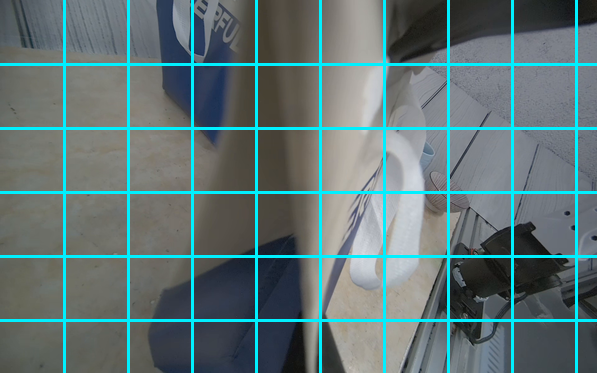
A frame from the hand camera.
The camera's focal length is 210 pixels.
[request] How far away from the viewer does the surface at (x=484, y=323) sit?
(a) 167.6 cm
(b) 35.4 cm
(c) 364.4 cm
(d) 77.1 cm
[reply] b
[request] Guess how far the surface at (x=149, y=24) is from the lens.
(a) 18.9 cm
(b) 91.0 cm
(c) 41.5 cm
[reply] c
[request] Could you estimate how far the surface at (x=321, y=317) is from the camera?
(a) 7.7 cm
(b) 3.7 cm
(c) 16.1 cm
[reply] a
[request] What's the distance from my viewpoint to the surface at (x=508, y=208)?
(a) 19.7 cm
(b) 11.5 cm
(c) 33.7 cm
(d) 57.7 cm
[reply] d
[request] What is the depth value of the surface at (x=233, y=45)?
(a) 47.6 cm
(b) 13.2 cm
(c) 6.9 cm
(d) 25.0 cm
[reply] d
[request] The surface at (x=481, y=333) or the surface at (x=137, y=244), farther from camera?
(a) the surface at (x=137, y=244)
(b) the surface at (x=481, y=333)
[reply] b
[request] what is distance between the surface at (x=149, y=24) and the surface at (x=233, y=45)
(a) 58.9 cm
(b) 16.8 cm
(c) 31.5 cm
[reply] c
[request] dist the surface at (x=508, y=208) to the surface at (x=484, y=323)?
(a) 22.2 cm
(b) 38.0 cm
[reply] b
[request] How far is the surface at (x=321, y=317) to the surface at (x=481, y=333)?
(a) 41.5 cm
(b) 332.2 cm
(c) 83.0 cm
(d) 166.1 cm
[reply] a
